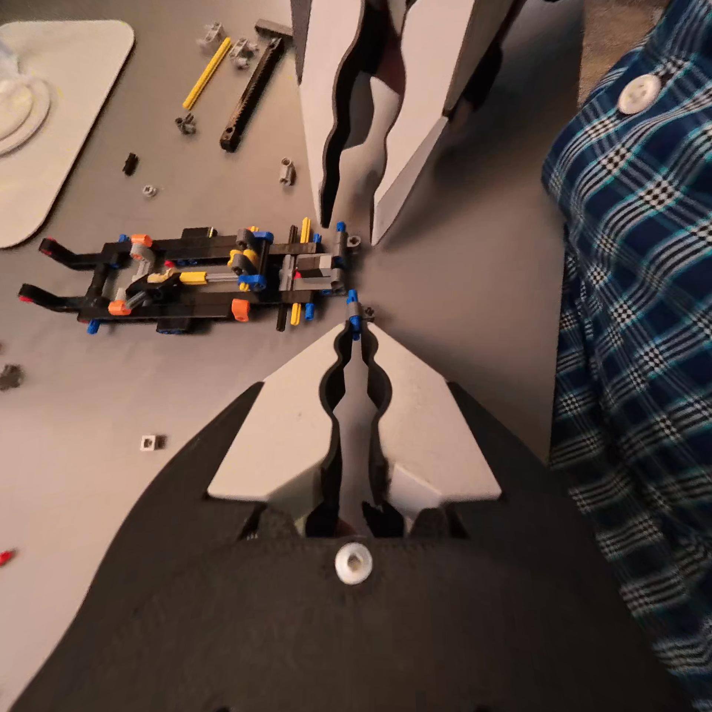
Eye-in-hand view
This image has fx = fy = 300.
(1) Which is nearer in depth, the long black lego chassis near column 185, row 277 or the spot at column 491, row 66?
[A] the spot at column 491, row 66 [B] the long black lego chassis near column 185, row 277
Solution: [A] the spot at column 491, row 66
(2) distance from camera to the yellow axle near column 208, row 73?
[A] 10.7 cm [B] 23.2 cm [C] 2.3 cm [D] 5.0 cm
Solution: [B] 23.2 cm
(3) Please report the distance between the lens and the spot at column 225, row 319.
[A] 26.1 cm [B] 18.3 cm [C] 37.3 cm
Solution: [B] 18.3 cm
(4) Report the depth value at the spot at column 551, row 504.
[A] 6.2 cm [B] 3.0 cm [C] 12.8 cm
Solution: [A] 6.2 cm
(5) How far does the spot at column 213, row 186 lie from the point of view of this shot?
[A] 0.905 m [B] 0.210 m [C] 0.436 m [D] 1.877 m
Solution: [B] 0.210 m
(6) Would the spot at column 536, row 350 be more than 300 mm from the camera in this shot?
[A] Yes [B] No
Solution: [B] No
